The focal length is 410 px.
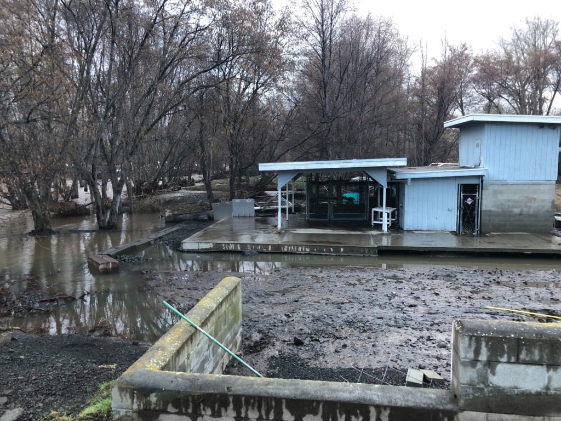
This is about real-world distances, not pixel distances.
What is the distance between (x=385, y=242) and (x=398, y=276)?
9.64ft

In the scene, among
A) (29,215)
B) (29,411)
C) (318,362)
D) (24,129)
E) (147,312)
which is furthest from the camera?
(29,215)

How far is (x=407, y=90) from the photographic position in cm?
3247

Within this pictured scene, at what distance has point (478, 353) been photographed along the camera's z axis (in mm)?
2939

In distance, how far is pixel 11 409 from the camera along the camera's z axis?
414 cm

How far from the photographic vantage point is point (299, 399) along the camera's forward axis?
3020 millimetres

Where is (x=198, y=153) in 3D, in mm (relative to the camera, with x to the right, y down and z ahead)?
(-4687, -3245, 23578)

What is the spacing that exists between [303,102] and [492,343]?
2424 centimetres

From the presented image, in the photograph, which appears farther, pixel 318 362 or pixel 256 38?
pixel 256 38

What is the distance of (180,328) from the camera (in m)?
4.01

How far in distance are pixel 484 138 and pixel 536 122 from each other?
5.55 ft

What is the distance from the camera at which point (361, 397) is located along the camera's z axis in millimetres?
2990

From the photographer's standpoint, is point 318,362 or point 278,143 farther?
point 278,143

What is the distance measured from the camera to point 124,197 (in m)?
30.2

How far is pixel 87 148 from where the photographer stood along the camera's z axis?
18.5m

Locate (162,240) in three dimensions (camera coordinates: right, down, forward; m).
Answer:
(-4.50, 1.16, 15.77)

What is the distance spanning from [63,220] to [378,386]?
23434 millimetres

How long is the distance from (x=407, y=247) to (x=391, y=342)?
7.06 metres

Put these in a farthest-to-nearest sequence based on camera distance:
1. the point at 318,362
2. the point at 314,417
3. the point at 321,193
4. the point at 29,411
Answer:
the point at 321,193
the point at 318,362
the point at 29,411
the point at 314,417

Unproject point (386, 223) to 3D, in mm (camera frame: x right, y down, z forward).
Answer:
(3887, 492, 15109)

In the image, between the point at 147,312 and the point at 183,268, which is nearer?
the point at 147,312

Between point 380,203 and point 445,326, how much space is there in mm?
11468

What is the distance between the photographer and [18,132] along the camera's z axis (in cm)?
1088
